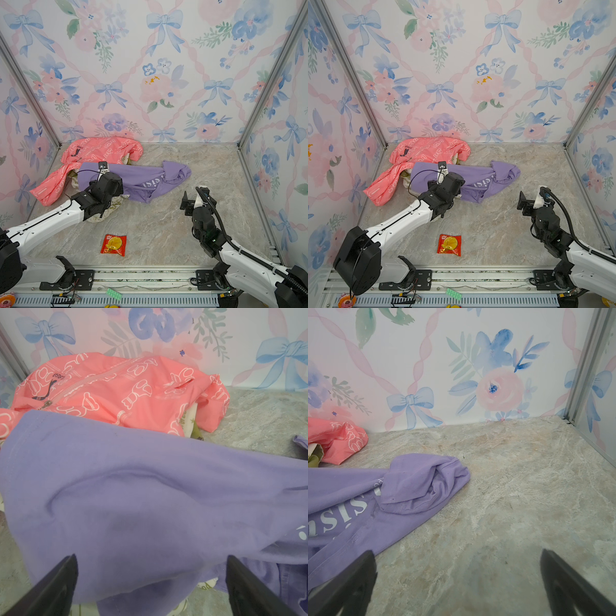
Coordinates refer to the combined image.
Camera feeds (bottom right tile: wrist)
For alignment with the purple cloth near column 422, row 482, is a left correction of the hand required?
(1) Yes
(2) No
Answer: (1) Yes
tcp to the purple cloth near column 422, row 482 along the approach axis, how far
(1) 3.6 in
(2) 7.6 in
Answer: (2) 7.6 in
